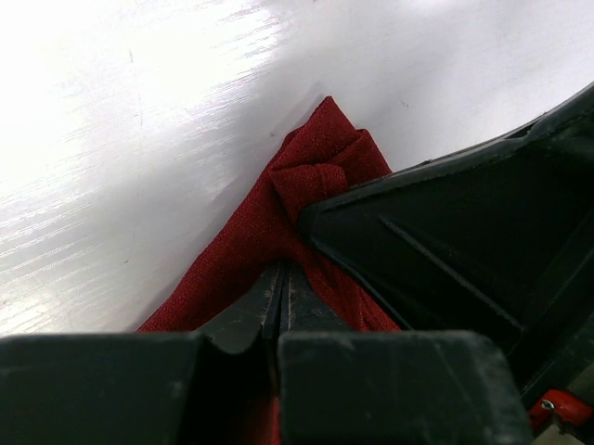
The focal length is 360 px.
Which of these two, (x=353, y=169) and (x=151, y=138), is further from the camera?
(x=353, y=169)

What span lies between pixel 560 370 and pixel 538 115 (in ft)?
0.57

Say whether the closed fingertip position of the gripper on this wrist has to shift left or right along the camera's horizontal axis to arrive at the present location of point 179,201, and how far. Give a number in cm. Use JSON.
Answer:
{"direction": "left", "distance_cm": 3.6}

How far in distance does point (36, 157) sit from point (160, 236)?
43mm

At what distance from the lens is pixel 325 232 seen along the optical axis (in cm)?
12.4

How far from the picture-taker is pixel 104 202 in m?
0.12

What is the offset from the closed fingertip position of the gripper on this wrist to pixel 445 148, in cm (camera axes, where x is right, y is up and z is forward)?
(7.6, 5.4, 2.5)

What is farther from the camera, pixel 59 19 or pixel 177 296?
pixel 177 296

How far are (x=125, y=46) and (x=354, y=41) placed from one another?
0.08 metres

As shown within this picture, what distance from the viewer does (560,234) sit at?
0.08m

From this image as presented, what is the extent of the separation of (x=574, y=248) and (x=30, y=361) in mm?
96

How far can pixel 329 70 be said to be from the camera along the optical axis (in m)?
0.14

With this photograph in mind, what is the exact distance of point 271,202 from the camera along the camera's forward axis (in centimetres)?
13.4

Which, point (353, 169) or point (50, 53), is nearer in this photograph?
point (50, 53)

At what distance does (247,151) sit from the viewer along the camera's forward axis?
132 millimetres

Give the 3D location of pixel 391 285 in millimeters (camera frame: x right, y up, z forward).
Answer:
(28, -18, 112)

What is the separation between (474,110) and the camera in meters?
0.17

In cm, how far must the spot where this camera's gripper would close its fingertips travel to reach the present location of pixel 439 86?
10.5

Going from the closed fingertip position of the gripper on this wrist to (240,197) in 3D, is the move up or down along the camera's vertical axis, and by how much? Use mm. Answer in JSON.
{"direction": "up", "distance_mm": 27}

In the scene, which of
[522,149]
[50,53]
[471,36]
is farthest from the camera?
[471,36]

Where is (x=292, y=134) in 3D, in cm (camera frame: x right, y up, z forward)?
(-0.3, 3.5, 13.5)

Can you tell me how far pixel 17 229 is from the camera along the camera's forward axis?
10.8 centimetres

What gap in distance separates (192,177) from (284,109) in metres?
0.04

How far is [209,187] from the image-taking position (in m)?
0.13

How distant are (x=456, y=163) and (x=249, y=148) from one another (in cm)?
7.3

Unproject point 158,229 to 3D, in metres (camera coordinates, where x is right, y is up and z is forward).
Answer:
(-0.049, -0.001, 0.126)

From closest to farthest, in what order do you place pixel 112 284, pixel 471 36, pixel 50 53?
pixel 50 53 < pixel 112 284 < pixel 471 36
